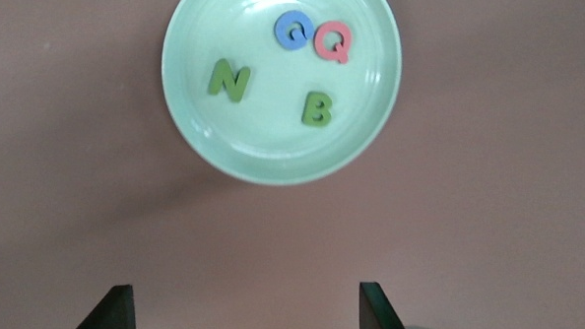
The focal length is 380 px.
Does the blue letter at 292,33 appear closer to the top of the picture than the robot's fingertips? yes
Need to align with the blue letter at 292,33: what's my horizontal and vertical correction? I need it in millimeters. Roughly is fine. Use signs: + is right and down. (30, -139)
